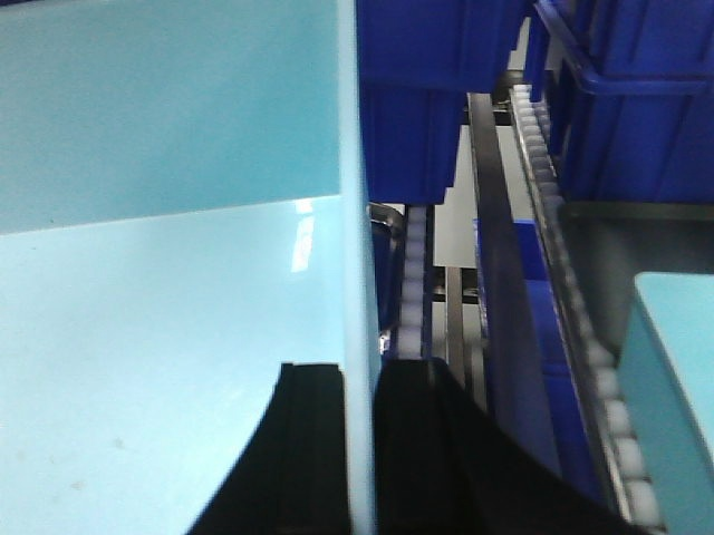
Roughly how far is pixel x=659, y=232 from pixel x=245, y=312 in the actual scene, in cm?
~55.1 centimetres
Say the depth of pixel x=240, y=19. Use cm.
~19.4 centimetres
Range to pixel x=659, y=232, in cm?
~62.0 centimetres
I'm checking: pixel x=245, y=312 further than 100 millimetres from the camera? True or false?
True
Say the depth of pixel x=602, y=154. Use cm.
~62.5 centimetres
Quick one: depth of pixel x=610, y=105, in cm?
~58.6 centimetres
